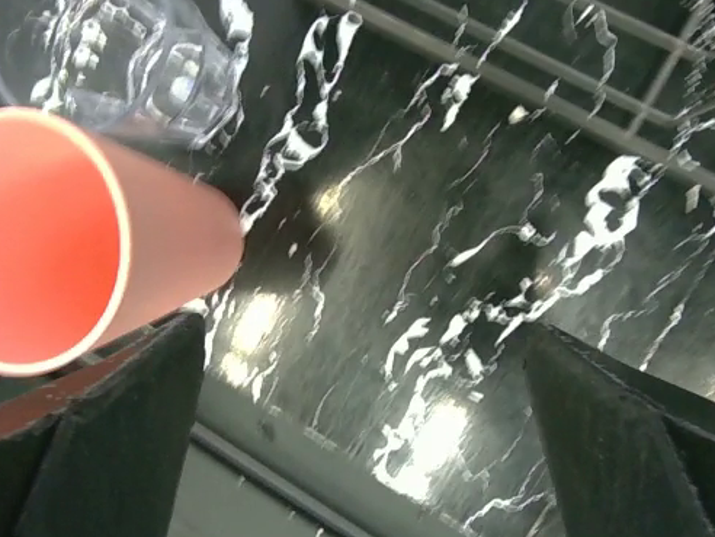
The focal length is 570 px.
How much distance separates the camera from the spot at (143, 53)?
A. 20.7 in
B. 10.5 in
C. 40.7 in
B
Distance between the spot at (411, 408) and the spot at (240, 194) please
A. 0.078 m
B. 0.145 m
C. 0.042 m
B
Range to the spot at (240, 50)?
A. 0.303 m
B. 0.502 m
A
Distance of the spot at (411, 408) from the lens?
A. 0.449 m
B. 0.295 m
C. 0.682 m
B
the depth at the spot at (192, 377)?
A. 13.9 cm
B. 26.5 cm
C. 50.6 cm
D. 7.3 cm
A
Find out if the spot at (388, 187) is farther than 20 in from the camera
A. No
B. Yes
A
